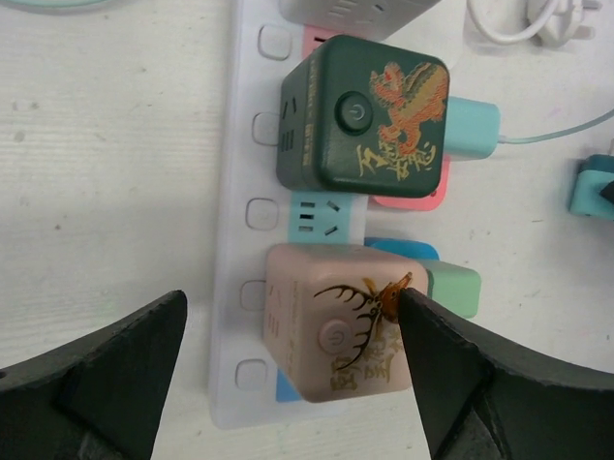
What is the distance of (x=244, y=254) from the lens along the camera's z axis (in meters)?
0.19

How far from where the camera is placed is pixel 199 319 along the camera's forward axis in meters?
0.21

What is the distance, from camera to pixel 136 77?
0.19m

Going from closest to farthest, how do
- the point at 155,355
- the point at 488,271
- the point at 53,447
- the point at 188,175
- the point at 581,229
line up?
the point at 53,447
the point at 155,355
the point at 188,175
the point at 488,271
the point at 581,229

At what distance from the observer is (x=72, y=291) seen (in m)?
0.19

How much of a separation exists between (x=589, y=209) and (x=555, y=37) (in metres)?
0.13

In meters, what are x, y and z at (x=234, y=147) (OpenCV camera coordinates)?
(-0.034, -0.039, 0.180)

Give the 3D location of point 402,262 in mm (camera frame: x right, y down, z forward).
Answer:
(39, 13, 152)

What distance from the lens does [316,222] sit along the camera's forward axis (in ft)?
0.64

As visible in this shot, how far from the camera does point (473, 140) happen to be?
0.573ft

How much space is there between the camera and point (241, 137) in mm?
181

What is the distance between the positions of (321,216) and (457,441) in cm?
12.4

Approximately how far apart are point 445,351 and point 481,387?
2.0 centimetres

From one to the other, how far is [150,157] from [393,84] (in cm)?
12.7

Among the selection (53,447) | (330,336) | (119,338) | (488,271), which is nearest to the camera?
(53,447)

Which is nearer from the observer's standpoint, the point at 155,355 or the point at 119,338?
the point at 119,338

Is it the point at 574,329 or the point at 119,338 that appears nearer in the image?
the point at 119,338

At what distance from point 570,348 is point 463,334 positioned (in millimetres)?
294

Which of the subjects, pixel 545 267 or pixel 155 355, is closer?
pixel 155 355

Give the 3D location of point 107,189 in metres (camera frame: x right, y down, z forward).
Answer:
(-0.101, -0.021, 0.191)

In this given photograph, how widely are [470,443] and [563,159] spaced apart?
0.28m

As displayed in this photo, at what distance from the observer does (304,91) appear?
146 millimetres

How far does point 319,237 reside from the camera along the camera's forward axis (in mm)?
197
